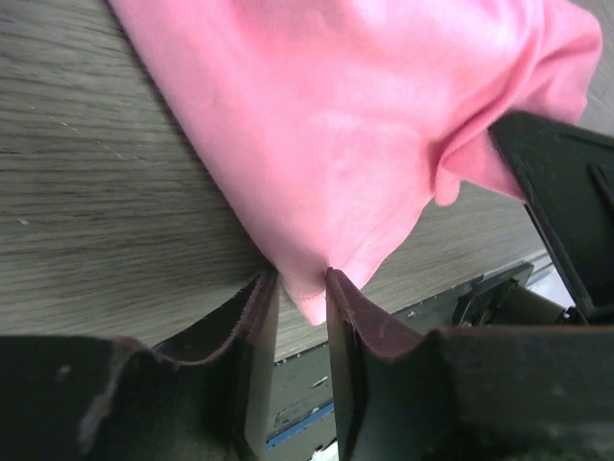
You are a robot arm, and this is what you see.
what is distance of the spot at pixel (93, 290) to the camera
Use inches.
The spot at pixel (93, 290) appears at a camera distance of 4.1in.
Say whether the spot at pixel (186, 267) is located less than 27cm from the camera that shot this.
Yes.
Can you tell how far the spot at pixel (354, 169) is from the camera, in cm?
The spot at pixel (354, 169) is at a depth of 14.4cm.
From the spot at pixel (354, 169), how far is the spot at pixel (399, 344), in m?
Measured point to point, the spot at pixel (354, 169) and the spot at pixel (399, 344) are 0.082m apart.
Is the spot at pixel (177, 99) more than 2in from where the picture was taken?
Yes.
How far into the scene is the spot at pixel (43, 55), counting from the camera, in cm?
The estimated depth of the spot at pixel (43, 55) from the camera is 7.6cm.
